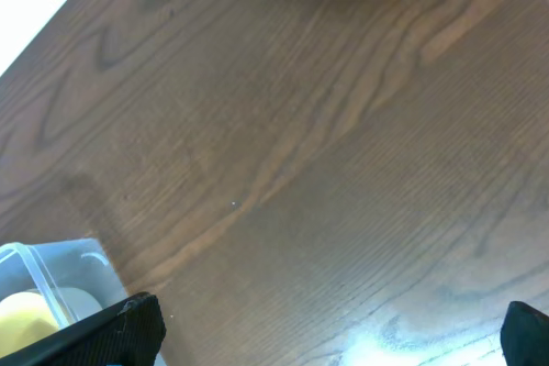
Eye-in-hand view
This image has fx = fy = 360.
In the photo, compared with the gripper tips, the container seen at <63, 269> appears higher.
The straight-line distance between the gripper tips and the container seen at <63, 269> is 40.9 cm.
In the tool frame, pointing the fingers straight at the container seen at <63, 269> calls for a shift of 28.8 cm left and 16.0 cm down.
